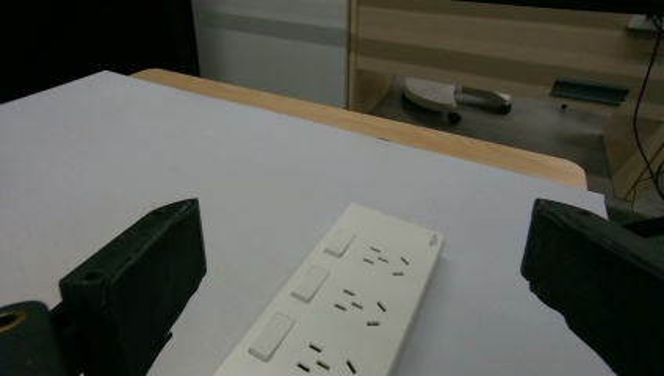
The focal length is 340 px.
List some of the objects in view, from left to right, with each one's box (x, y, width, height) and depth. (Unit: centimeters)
1. white power strip: [216, 205, 227, 171], 22.0 cm
2. white chair base: [402, 78, 109, 46], 179.0 cm

